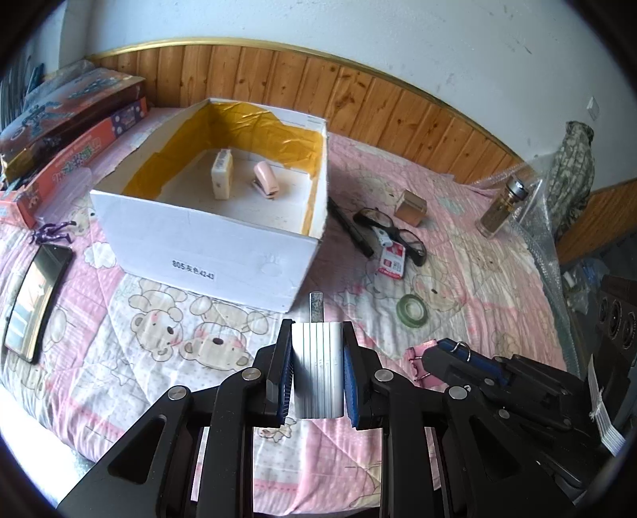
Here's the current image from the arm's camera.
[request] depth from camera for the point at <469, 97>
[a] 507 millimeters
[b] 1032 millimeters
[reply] [a]
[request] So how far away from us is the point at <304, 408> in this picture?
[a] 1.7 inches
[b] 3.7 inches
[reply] [b]
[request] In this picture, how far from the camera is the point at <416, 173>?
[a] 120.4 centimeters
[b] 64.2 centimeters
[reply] [b]
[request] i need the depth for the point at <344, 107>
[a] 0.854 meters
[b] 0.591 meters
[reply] [b]
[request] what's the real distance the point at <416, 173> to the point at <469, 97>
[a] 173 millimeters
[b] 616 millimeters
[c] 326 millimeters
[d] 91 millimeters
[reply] [c]
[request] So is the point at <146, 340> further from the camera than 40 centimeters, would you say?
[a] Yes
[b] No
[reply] [b]
